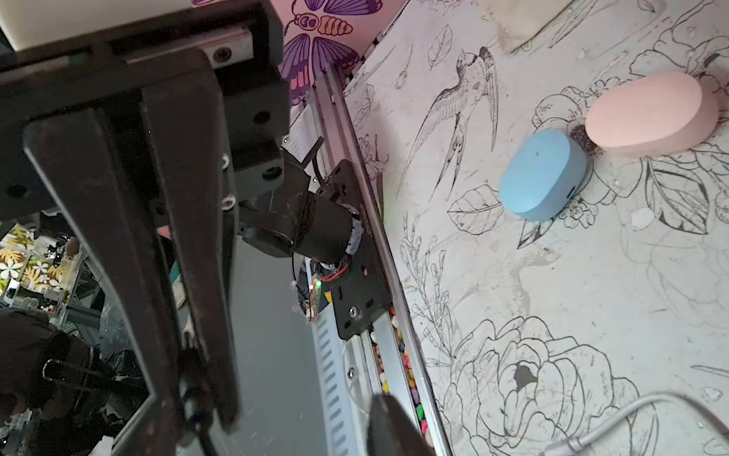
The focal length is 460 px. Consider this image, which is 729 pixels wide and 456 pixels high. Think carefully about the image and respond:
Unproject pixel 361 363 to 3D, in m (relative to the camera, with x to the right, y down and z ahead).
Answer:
(-0.008, 0.113, 0.455)

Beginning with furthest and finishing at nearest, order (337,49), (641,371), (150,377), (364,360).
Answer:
(337,49) > (364,360) > (641,371) > (150,377)

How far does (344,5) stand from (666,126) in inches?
19.46

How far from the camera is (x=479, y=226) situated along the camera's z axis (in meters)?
0.398

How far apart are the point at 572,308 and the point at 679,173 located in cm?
9.3

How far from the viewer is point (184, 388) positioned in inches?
3.94

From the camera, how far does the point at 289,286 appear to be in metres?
0.602

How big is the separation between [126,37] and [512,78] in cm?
36.1

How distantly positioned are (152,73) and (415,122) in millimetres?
413

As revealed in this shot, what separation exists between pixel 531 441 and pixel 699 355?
10.0 cm

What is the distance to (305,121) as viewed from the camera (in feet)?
2.387

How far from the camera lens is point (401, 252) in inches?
18.17

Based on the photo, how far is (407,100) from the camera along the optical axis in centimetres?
52.6

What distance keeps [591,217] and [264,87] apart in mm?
258

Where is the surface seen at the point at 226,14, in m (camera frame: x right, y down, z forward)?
(-0.041, -0.059, 0.127)

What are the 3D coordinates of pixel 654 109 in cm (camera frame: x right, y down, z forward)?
(15.7, -6.5, 29.3)

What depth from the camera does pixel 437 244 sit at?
429mm

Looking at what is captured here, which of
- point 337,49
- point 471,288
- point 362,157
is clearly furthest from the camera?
point 337,49

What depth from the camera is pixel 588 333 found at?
316mm

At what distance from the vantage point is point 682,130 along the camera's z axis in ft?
0.924

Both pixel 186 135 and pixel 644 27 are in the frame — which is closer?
pixel 186 135

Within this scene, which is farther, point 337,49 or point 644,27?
point 337,49
